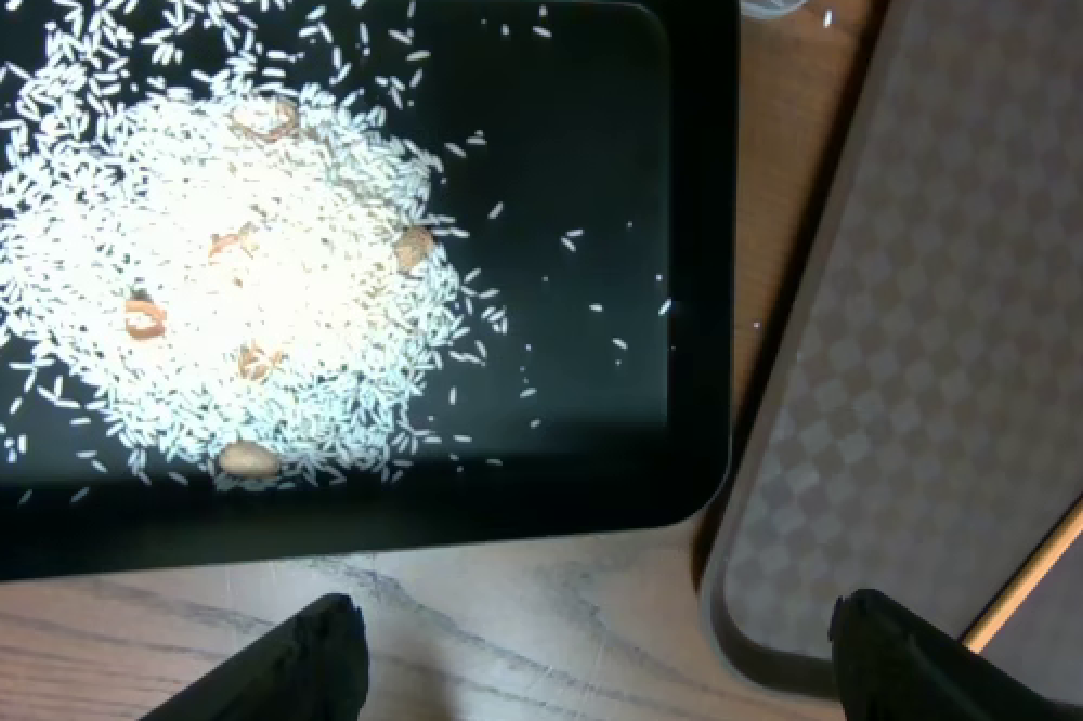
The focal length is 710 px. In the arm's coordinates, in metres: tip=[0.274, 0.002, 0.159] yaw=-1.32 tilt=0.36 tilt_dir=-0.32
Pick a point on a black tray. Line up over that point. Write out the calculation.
Black tray: pixel (601, 105)
Spot straight below the gripper: (500, 403)
Gap right in the picture ≈ 0.035 m
Gap up in the picture ≈ 0.106 m
Picture right, in the arm's axes = (cos(yaw), sin(yaw)) = (cos(-1.32), sin(-1.32)) = (0.248, -0.969)
Picture up, in the arm's axes = (-sin(yaw), cos(yaw)) = (0.969, 0.248)
Move = gap right × picture right + gap up × picture up = 0.035 × (0.248, -0.969) + 0.106 × (0.969, 0.248) = (0.111, -0.008) m
Target = tip + move = (0.274, 0.002) + (0.111, -0.008) = (0.385, -0.006) m
Distance to move = √(0.111² + (-0.008)²) = 0.111 m
Lined up before the move (within 0.02 m)? 0.111 ≥ 0.02, so no
